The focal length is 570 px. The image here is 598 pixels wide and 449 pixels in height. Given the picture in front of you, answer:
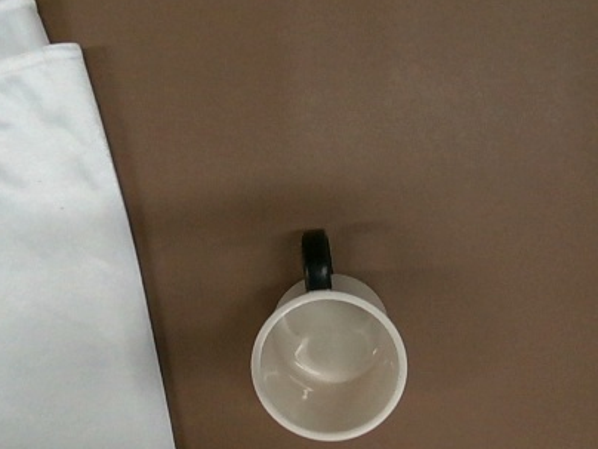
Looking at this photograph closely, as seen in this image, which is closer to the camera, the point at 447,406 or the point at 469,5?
the point at 469,5

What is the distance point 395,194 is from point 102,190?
0.692 ft

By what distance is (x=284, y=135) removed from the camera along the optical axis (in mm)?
411

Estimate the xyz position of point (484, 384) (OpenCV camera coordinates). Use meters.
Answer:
(0.141, 0.121, 0.420)

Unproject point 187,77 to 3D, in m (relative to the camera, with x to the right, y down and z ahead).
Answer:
(-0.078, -0.101, 0.411)

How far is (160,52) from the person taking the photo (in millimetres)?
410

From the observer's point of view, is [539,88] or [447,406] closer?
[539,88]

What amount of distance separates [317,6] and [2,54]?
221 millimetres

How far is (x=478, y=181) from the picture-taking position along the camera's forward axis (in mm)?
404

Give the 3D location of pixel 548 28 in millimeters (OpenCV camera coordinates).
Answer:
(168, -131, 390)

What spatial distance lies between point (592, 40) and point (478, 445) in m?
0.302

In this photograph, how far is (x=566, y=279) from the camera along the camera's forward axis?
407 mm

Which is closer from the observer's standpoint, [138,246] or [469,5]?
[469,5]

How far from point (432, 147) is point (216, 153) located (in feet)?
0.501

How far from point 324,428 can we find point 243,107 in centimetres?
22.5

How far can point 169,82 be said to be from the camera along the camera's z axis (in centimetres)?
41.2

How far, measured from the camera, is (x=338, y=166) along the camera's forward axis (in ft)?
1.347

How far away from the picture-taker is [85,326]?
17.16 inches

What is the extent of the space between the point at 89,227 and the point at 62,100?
0.091 meters

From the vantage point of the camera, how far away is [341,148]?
1.342 ft

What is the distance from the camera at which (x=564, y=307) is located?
409 mm
